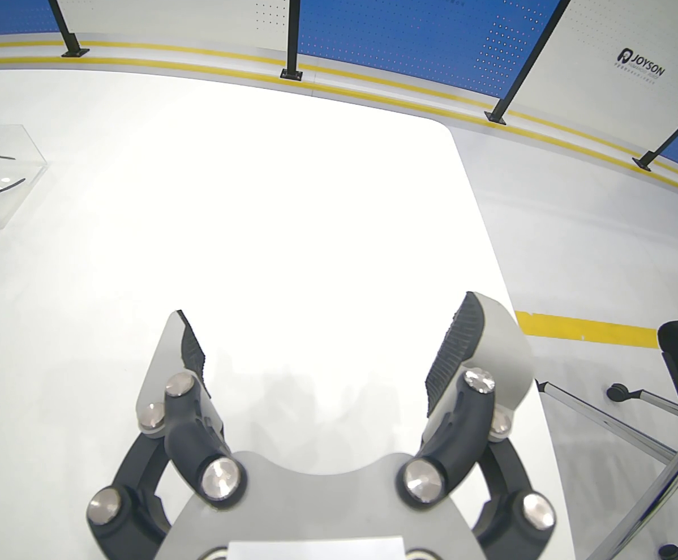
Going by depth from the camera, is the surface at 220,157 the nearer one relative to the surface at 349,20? yep
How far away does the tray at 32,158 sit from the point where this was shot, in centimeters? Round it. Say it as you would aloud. twenty-five centimetres
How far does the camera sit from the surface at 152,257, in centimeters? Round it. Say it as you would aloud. twenty-one centimetres
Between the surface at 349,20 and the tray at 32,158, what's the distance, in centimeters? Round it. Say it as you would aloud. one hundred ninety centimetres
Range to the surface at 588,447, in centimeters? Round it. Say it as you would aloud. seventy-nine centimetres
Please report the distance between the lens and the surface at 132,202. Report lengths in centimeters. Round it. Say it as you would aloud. twenty-four centimetres
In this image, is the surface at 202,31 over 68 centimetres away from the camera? yep
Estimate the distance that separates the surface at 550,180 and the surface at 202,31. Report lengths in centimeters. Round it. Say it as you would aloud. two hundred thirty-five centimetres
